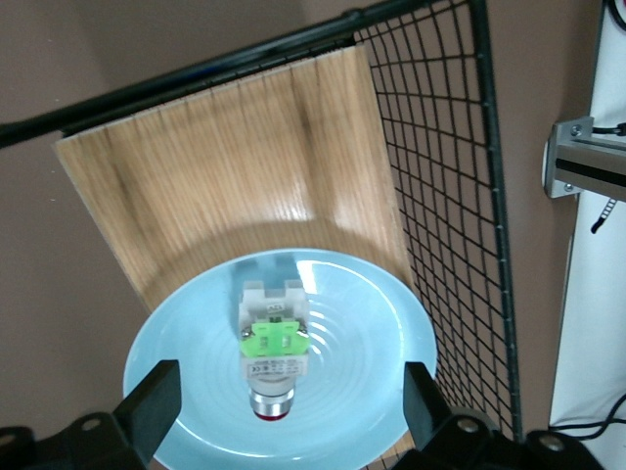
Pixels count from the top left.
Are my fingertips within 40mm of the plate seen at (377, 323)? nope
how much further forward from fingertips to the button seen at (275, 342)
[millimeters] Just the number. 24
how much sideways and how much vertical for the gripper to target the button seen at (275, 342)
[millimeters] left by 10, then up by 9
